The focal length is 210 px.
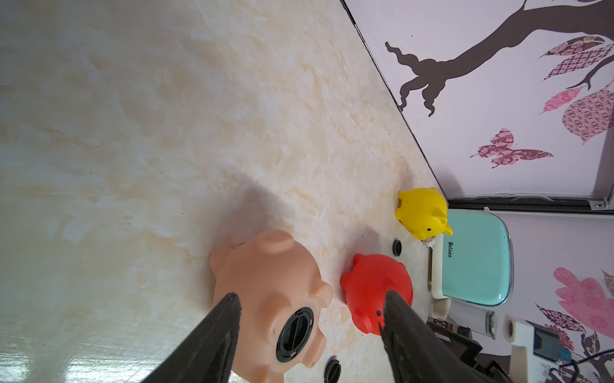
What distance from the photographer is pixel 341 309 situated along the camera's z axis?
1.236ft

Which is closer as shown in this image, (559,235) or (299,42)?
(299,42)

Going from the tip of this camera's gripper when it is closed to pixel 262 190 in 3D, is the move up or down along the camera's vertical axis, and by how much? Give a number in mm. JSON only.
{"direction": "up", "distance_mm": 43}

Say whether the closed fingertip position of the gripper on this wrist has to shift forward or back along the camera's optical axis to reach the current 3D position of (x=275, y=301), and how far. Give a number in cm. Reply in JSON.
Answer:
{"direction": "forward", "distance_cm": 6.5}

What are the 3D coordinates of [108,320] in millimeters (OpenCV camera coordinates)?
(-161, 103, 172)

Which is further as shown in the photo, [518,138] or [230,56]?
[518,138]

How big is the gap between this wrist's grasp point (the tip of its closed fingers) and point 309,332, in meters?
0.130

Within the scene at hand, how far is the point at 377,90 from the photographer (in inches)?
19.61

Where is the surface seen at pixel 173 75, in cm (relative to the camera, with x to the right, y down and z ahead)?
(-13.3, -10.0, 21.1)

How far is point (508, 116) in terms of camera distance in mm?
557

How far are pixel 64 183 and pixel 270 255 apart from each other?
161 mm

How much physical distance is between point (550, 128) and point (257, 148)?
74.2cm

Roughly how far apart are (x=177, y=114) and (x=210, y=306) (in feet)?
0.616

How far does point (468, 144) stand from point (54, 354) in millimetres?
889

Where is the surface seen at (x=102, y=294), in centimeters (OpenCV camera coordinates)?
(-16.4, 8.3, 17.1)

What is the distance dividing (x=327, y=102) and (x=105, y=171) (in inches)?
12.04

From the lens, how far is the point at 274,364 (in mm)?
170

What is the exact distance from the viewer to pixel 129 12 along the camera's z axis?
189 mm

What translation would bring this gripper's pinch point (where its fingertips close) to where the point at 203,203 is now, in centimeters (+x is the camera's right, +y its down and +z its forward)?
(-11.1, -3.1, 13.1)

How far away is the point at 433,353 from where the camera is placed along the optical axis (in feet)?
0.203

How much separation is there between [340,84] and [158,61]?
291mm

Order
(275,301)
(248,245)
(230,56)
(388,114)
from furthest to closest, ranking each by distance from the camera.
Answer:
(388,114) > (230,56) > (248,245) > (275,301)

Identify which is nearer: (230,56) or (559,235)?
(230,56)

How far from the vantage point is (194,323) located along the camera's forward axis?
215 mm

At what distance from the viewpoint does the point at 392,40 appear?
0.489m

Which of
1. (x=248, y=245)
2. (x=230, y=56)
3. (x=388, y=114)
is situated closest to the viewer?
(x=248, y=245)

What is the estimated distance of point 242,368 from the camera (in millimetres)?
164
